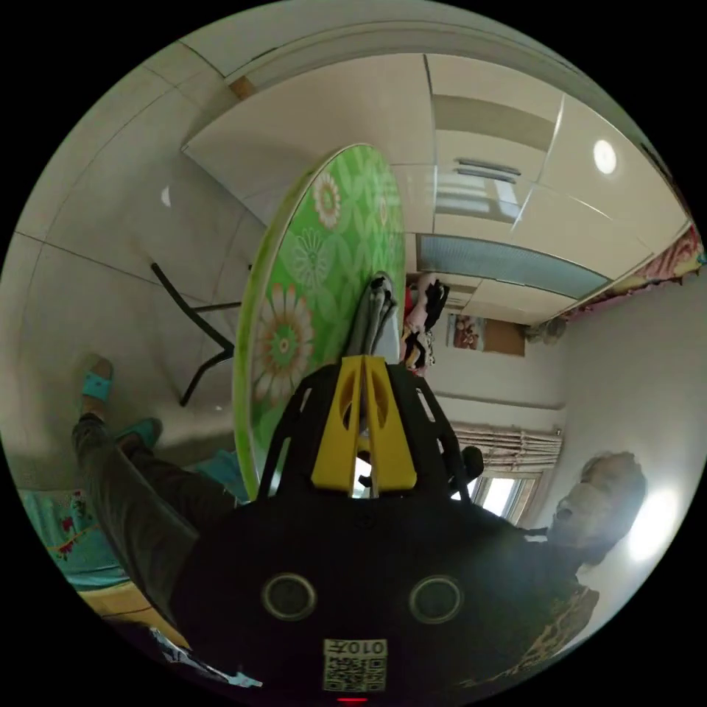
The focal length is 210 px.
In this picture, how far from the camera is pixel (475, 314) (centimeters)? 219.8cm
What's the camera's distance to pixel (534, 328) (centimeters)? 198.0cm
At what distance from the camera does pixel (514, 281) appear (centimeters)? 128.5cm
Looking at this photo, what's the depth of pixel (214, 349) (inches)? 35.3in
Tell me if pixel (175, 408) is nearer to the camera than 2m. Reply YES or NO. YES
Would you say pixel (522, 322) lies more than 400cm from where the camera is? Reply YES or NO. NO
